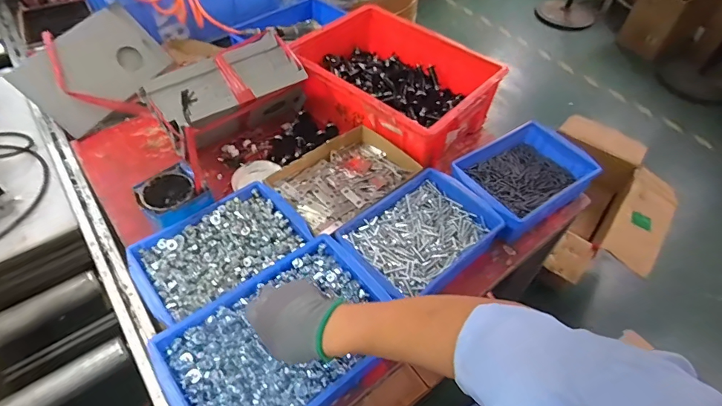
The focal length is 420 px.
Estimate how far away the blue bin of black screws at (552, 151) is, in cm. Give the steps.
Edges: (500, 237), (600, 167)
Actual size ≈ 24.1 cm
Size in the image = √((600 − 500)² + (237 − 167)²) = 122 px
Depth = focal length × actual size ÷ size in the image = 420 × 24.1 ÷ 122 = 83.0 cm
